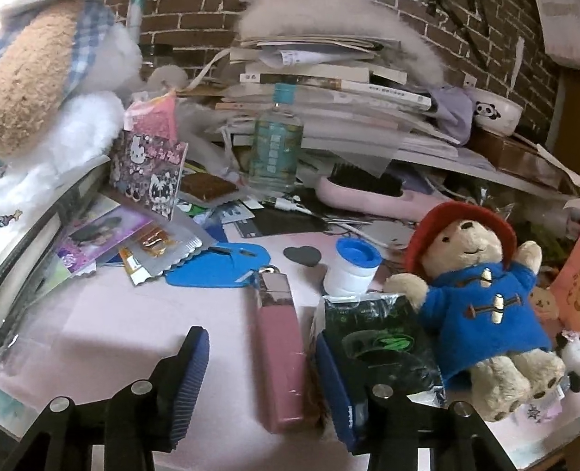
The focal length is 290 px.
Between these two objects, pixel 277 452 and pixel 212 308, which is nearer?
pixel 277 452

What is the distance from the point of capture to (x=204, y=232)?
0.185 meters

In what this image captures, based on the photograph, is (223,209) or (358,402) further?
(223,209)

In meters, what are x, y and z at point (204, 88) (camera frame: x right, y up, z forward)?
(-0.115, 0.214, 0.356)

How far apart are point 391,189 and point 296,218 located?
113 mm

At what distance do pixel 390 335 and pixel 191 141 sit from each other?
30.8 cm

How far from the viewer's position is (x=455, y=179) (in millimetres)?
400

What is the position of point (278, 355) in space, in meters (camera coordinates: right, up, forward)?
(-0.004, -0.052, 0.116)

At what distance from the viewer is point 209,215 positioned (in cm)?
22.1

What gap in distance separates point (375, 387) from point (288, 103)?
0.256m

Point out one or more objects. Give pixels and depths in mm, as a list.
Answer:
- pink hairbrush (365, 193): 276 mm
- green logo (397, 343): 118 mm
- blue lid (359, 252): 169 mm
- large white plush (77, 129): 131 mm
- bottle (275, 147): 285 mm
- pink rectangular tube (282, 355): 116 mm

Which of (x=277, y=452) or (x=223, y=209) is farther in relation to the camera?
(x=223, y=209)

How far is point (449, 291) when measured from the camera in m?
0.147

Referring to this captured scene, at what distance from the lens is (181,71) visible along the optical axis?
374 mm

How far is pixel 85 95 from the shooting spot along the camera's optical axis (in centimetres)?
14.4

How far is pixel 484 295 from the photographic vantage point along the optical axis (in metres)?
0.132

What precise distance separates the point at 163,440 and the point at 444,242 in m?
0.180

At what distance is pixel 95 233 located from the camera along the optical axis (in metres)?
0.162
